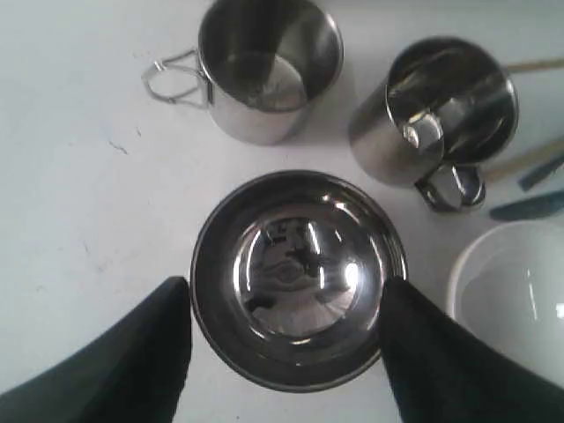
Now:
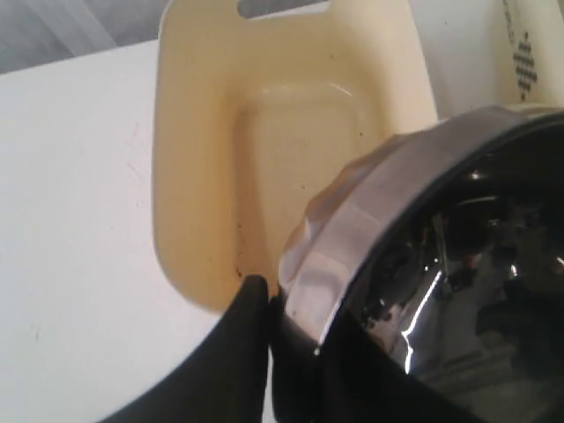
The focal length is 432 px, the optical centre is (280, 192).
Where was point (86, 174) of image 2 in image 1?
out of view
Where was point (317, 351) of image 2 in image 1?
on the gripper
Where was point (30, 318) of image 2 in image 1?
out of view
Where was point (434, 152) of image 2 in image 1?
moved
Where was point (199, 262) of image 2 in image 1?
out of view
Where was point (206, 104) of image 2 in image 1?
out of view
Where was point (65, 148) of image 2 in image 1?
out of view
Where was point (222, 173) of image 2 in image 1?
out of view
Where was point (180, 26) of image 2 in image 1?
out of view
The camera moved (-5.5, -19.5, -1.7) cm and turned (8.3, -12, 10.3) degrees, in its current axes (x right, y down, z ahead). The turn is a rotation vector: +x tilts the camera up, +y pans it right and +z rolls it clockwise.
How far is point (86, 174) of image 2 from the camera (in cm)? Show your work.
In image 1: out of view, so can't triangulate
Estimated depth ≈ 44.7 cm
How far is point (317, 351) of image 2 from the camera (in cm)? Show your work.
In image 1: it moves with the camera, so can't triangulate
Estimated depth ≈ 8.2 cm
